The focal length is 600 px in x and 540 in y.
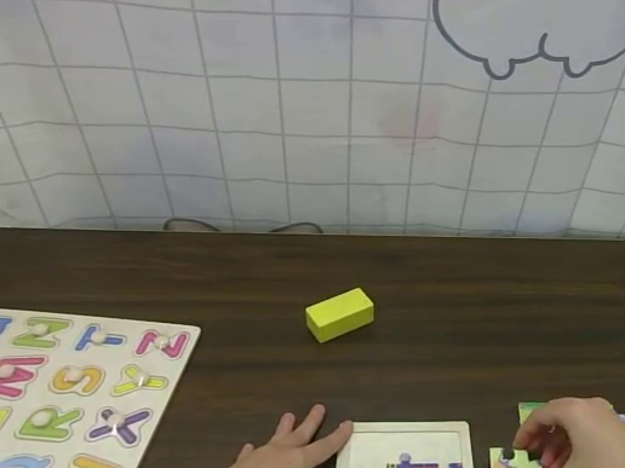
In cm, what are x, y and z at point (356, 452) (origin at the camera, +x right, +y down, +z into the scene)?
(3.7, 19.9, 49.9)

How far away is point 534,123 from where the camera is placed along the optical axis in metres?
0.599

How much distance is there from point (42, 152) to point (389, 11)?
16.13 inches

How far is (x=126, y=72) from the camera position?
63.5cm

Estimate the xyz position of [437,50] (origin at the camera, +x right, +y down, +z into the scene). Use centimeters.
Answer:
(11.9, -19.5, 56.2)

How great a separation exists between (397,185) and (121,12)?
331 mm

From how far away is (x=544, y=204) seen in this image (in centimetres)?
68.8

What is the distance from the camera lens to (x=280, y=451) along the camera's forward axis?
444mm

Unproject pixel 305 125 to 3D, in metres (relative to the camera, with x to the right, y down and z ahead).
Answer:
(-0.005, -0.128, 0.649)

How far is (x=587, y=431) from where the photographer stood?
0.393m

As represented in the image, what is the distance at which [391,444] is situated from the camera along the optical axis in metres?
0.500

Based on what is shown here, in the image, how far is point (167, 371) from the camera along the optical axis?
578 millimetres

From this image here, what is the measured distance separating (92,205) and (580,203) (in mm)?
582

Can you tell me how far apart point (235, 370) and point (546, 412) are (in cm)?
29.1

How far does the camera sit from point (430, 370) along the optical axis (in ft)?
1.866

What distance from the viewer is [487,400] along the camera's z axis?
527mm

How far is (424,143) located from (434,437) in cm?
33.5
